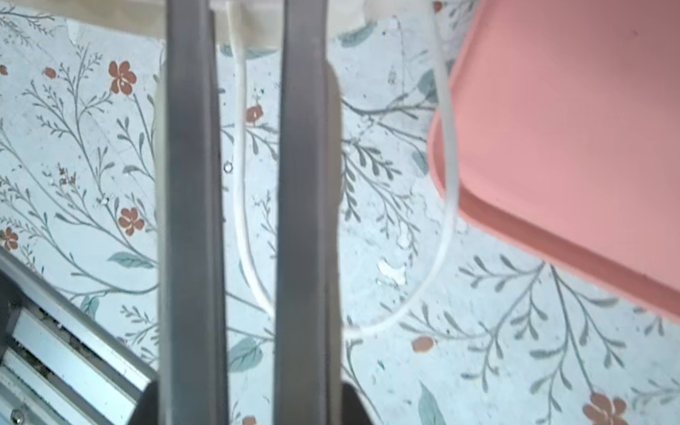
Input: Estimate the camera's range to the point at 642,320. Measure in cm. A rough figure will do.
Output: 26 cm
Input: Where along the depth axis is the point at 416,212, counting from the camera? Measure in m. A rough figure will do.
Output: 0.27 m
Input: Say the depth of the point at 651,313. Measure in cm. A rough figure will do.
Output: 26 cm
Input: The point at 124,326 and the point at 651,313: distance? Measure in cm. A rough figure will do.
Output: 26 cm
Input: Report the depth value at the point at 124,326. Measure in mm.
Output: 314 mm
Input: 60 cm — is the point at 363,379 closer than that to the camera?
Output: yes
